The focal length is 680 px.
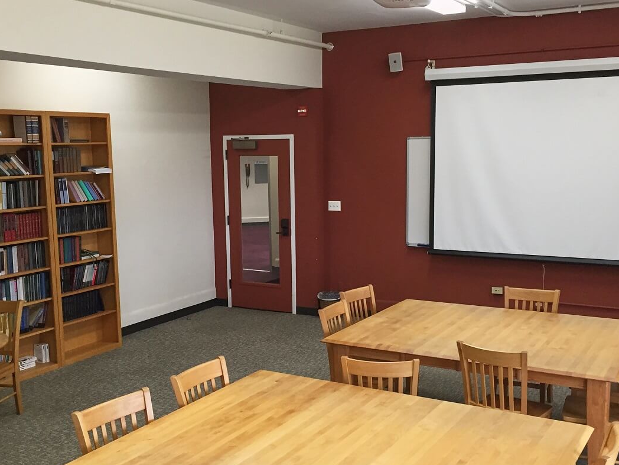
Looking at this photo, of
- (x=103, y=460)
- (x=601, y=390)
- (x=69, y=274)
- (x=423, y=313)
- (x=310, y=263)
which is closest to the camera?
(x=103, y=460)

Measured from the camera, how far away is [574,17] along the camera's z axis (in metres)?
6.60

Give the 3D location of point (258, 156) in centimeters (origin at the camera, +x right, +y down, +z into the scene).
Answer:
(-63, -94, 838)

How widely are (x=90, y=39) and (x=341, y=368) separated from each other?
117 inches

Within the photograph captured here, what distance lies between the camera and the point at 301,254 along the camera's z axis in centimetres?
822

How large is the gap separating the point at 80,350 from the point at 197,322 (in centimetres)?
157

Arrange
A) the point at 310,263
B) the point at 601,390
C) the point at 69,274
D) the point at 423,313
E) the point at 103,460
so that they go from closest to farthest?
the point at 103,460 → the point at 601,390 → the point at 423,313 → the point at 69,274 → the point at 310,263

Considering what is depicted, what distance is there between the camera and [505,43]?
694cm

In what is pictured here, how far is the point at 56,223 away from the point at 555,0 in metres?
5.07

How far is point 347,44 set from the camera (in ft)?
25.6

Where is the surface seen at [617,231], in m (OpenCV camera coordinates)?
(2.98, -0.01, 6.56)

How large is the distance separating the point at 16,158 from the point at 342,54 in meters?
3.77

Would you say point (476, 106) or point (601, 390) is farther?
point (476, 106)

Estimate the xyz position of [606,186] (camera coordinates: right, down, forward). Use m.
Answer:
(2.88, -0.45, 6.57)

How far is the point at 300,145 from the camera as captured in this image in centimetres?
803

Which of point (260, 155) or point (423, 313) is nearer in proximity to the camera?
point (423, 313)

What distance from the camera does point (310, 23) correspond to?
24.1ft

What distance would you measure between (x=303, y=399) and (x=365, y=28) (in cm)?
530

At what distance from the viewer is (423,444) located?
2.82 meters

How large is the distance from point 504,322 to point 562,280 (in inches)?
96.2

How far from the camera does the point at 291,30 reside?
739cm

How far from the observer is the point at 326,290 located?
8277 mm

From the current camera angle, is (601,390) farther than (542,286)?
No
